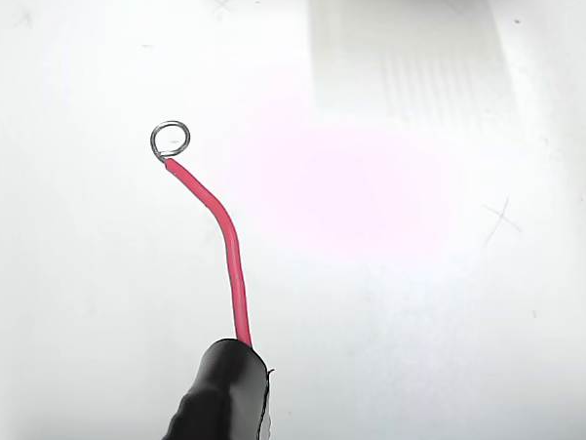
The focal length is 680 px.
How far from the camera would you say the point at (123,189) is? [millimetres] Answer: 270 millimetres
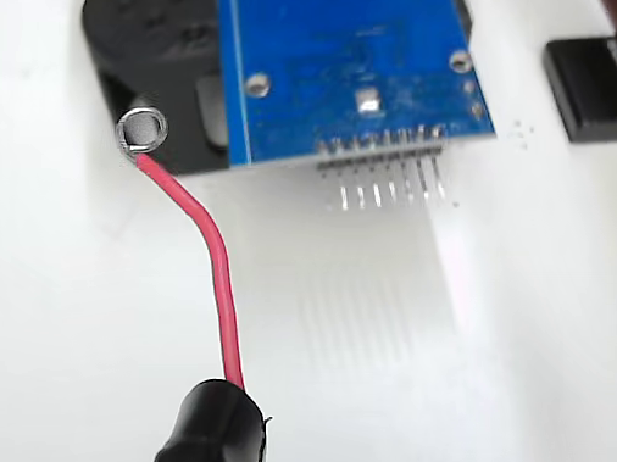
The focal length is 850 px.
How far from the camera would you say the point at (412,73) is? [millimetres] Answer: 289 millimetres
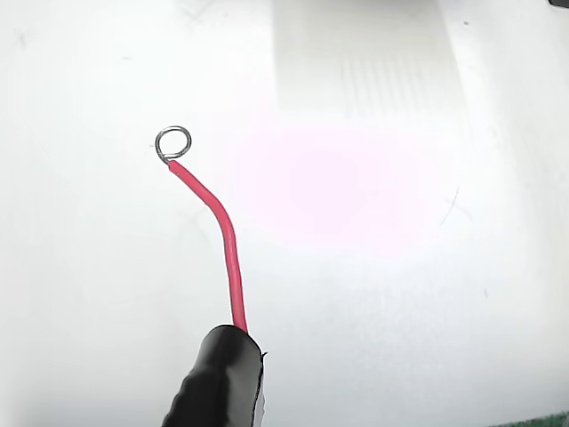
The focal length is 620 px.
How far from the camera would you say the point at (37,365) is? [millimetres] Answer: 232 millimetres
